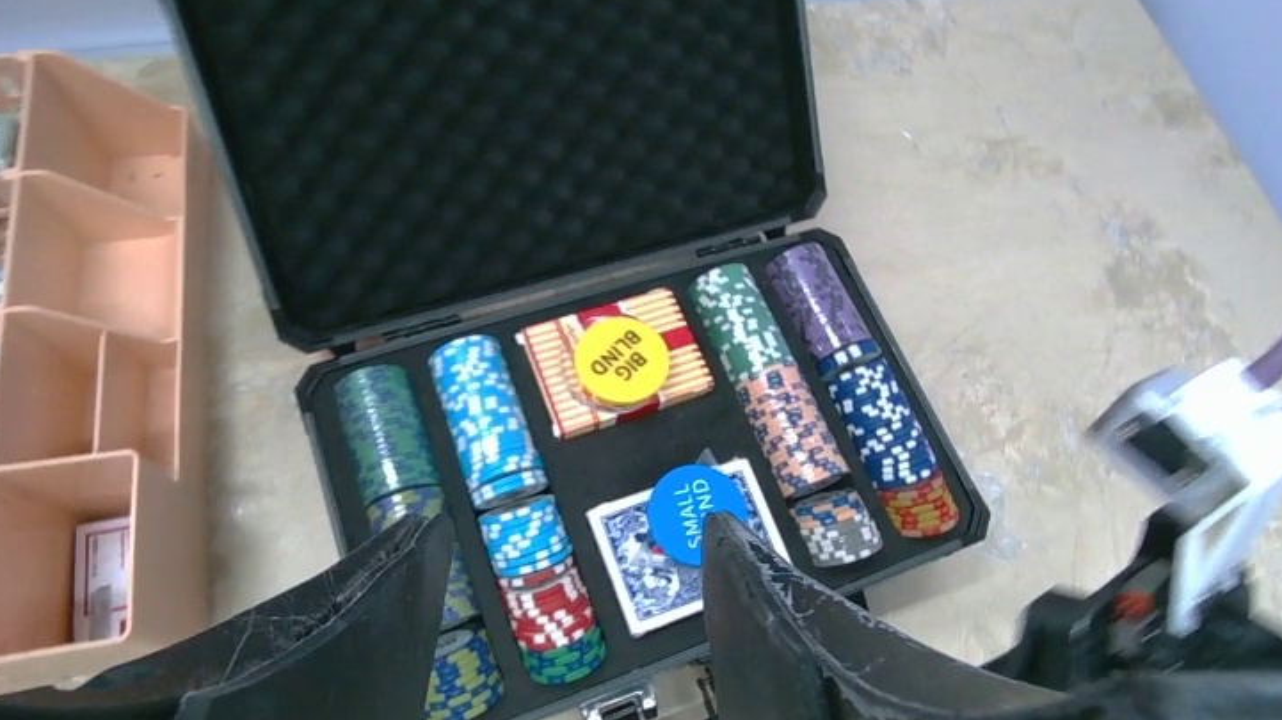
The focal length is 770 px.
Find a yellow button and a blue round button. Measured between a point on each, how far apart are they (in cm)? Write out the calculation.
Yellow button: at (619, 349), depth ≈ 40.1 cm
Blue round button: at (697, 491), depth ≈ 37.6 cm
Offset in the image plane ≈ 8.1 cm
Depth offset = 40.1 - 37.6 = 2.5 cm
Straight-line distance = √(offset in the image plane² + depth offset²) = √(8.1² + 2.5²) = 8.5 cm
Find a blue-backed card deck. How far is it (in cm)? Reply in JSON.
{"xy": [655, 584], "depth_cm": 37.3}
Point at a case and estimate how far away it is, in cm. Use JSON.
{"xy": [514, 136], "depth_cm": 42.6}
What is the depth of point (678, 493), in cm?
37.5
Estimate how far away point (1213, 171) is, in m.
0.612
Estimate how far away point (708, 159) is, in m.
0.465
